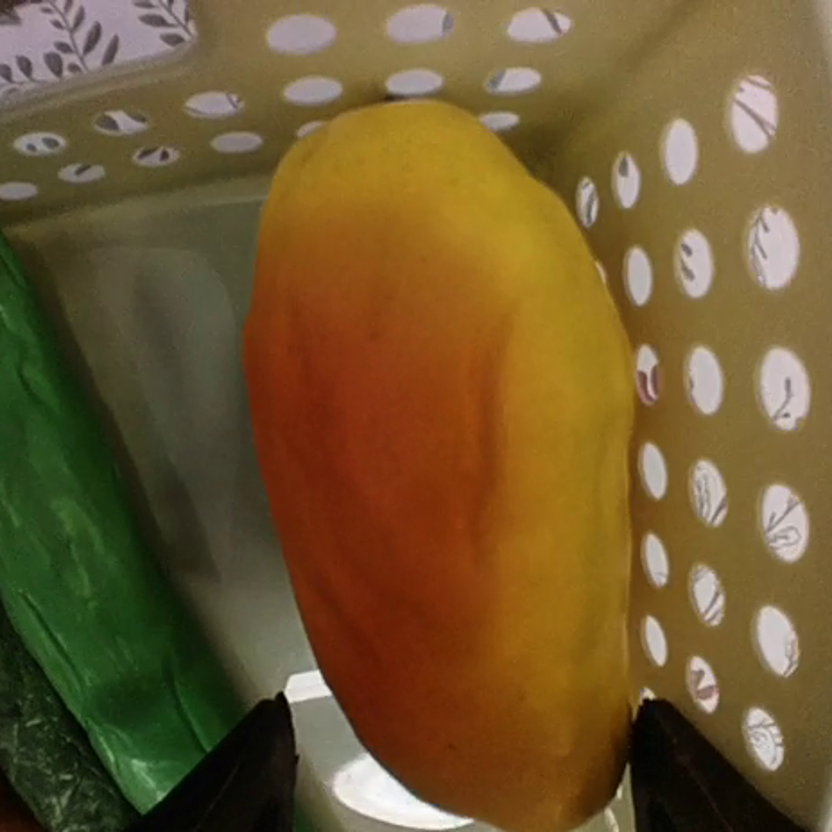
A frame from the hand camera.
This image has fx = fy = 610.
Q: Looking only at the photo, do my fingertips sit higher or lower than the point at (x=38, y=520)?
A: Lower
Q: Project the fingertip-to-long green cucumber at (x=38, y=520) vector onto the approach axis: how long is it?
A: Approximately 1.1cm
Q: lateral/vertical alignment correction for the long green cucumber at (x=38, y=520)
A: Left: 7.6cm, up: 3.3cm
